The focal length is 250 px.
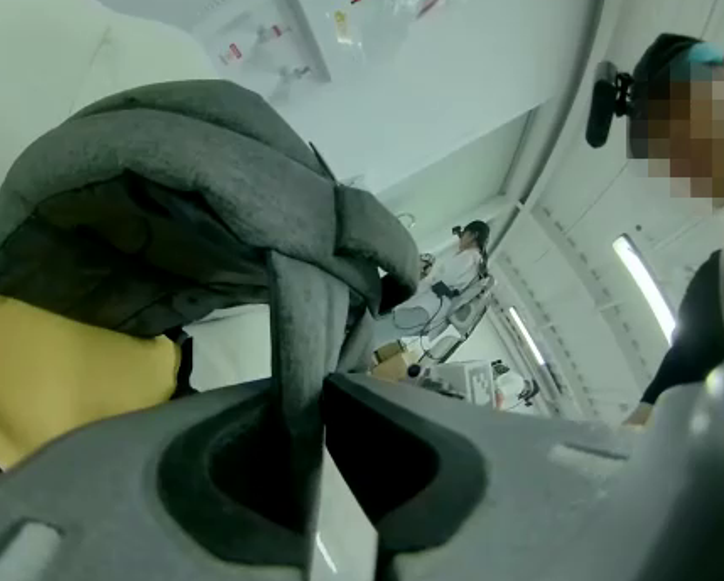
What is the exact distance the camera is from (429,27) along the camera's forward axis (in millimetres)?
683

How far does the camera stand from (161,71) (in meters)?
0.21

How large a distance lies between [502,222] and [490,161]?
1584mm

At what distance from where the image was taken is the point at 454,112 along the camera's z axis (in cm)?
117.1

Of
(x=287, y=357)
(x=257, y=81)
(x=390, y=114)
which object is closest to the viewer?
(x=287, y=357)

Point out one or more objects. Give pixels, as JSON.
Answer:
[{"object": "yellow cushion", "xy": [56, 369]}]

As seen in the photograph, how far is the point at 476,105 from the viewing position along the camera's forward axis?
1.20 m

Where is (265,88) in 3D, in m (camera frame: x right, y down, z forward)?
(-0.205, -0.454, 0.437)

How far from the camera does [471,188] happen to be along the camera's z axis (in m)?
2.49

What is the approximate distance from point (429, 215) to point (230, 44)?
2.46 m

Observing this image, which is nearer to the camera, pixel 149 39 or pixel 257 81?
pixel 149 39

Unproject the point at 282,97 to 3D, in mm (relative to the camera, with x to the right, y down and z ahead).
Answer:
(-175, -454, 474)

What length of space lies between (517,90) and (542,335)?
13.432ft

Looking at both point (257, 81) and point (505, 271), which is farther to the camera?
point (505, 271)

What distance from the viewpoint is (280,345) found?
90 mm

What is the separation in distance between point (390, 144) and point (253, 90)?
35.48 inches

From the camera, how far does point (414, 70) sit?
840 millimetres

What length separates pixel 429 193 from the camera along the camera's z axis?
216.0cm
